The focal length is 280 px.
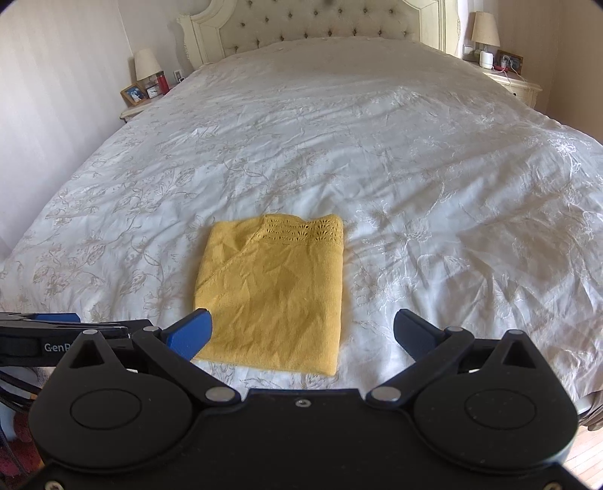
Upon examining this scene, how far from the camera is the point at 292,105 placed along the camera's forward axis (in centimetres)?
81.3

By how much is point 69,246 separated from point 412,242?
729 mm

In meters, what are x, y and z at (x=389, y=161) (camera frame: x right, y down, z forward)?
(0.173, -0.176, 0.534)

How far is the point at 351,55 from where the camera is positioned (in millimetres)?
1154

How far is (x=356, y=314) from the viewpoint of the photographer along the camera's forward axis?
323mm

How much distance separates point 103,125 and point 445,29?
234.9cm

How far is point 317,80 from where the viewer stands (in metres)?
0.998

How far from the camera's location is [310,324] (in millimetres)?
309

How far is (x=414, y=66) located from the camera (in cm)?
101.0

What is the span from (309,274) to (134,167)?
27.50 inches

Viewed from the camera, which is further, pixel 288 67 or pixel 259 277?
pixel 288 67

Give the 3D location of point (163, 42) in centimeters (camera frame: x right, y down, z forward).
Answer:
(-104.9, -152.5, 146.9)

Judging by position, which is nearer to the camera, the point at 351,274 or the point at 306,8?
the point at 351,274

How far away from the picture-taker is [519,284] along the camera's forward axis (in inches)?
11.28

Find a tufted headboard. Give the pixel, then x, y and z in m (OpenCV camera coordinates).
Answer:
(316,22), at (0.075, -1.374, 1.305)

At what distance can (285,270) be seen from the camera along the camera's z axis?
35.8 cm

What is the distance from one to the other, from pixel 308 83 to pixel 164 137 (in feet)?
1.926

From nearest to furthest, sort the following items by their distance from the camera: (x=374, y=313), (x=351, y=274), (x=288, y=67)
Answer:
(x=374, y=313), (x=351, y=274), (x=288, y=67)
